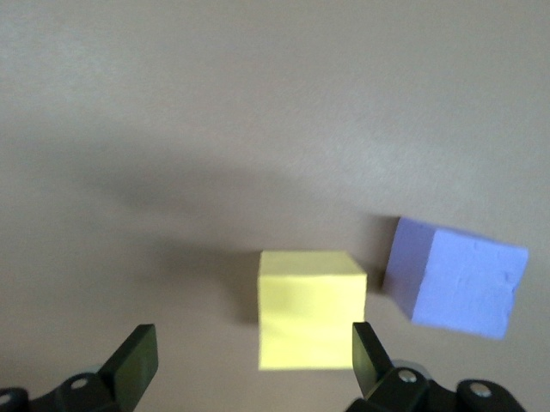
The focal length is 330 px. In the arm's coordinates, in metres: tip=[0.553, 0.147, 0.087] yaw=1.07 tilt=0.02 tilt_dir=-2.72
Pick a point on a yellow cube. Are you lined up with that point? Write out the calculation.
Yellow cube: pixel (309, 307)
Going straight down, the gripper lands at: (259, 301)
Gap right in the image ≈ 0.030 m
Gap up in the image ≈ -0.004 m
Image right, in the arm's axes = (cos(yaw), sin(yaw)) = (cos(1.07), sin(1.07)) = (0.480, 0.877)
Image up, in the arm's axes = (-sin(yaw), cos(yaw)) = (-0.877, 0.480)
Move = gap right × image right + gap up × image up = 0.030 × (0.480, 0.877) + (-0.004) × (-0.877, 0.480) = (0.018, 0.024) m
Goal = tip + move = (0.553, 0.147) + (0.018, 0.024) = (0.571, 0.171) m
Length of the move = √(0.018² + 0.024²) = 0.030 m
Lined up (within 0.02 m)? 0.030 ≥ 0.02, so no
